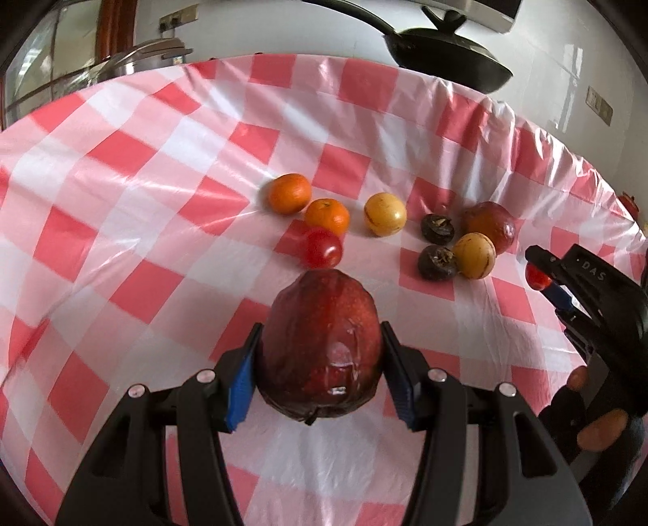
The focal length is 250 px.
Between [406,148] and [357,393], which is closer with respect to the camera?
[357,393]

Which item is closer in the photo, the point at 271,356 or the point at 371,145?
the point at 271,356

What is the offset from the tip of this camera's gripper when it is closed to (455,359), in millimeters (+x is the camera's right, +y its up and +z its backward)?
(101, -36, -30)

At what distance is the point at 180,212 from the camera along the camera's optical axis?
0.206 metres

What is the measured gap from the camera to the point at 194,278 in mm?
186

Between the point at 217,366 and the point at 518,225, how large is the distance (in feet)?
1.164

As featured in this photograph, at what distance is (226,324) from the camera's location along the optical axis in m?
0.162

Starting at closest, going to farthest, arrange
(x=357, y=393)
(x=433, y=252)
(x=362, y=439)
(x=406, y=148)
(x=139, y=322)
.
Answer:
(x=357, y=393) < (x=362, y=439) < (x=139, y=322) < (x=433, y=252) < (x=406, y=148)

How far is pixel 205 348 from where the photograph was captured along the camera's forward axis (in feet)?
0.479

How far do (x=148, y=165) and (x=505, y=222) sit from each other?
365 millimetres

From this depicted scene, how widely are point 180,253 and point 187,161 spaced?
3.58 inches

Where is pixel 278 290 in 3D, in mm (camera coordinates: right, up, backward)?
(-34, -19, -190)

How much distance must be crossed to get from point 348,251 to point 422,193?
12.7cm

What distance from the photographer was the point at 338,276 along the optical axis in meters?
0.104

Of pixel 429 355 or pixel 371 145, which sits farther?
pixel 371 145

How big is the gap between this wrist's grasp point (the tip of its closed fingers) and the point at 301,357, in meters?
0.047

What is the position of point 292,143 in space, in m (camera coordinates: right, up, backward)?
(-0.037, 0.147, -0.273)

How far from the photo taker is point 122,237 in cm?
17.3

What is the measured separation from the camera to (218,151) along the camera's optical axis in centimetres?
22.9

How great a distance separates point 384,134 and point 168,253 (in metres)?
0.254

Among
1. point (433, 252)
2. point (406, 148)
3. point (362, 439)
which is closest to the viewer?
point (362, 439)

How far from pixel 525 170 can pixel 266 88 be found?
32.2 centimetres

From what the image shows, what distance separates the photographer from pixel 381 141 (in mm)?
250

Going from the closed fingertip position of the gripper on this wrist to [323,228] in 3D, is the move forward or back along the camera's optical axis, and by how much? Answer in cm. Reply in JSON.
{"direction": "forward", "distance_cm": 7.3}

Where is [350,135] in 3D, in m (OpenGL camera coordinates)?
(0.032, 0.148, -0.255)

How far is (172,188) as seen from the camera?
0.626 ft

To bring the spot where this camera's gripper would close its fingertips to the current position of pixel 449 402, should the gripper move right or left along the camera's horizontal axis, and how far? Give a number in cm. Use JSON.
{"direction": "right", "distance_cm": 3.9}
